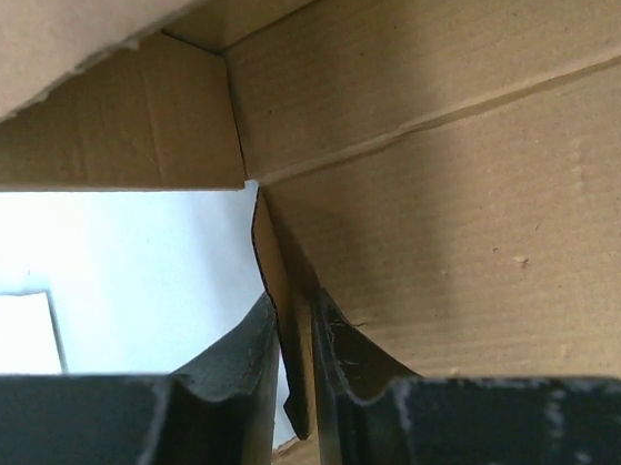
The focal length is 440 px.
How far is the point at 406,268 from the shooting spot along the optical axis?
140 millimetres

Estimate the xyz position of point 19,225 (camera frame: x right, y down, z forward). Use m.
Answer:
(-0.150, -0.003, 0.218)

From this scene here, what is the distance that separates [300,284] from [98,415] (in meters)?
0.126

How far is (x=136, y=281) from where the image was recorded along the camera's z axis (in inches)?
7.48

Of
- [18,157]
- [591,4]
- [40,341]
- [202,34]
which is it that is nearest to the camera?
[18,157]

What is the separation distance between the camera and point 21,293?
0.225m

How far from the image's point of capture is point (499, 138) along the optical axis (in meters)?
0.123

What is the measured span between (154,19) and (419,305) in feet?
0.382

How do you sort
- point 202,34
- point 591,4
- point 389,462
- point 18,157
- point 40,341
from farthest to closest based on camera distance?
point 40,341, point 202,34, point 591,4, point 18,157, point 389,462

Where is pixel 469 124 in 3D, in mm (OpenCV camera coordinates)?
(46, -31, 126)

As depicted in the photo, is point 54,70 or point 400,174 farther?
point 400,174

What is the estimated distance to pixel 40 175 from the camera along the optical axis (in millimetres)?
83

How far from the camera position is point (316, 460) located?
6.58 inches

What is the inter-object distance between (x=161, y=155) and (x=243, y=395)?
7.6 centimetres

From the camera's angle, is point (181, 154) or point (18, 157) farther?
point (181, 154)

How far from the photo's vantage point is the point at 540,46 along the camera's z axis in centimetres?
11.6

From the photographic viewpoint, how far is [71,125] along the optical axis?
0.091 meters

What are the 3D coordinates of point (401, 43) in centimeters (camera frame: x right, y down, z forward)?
(2.7, -5.7, 13.0)

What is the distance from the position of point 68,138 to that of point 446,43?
0.103 m

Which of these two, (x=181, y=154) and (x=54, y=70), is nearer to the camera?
(x=54, y=70)

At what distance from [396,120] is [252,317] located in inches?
2.89

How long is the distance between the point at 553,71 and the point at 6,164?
0.424 feet

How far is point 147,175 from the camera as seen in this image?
11.0cm
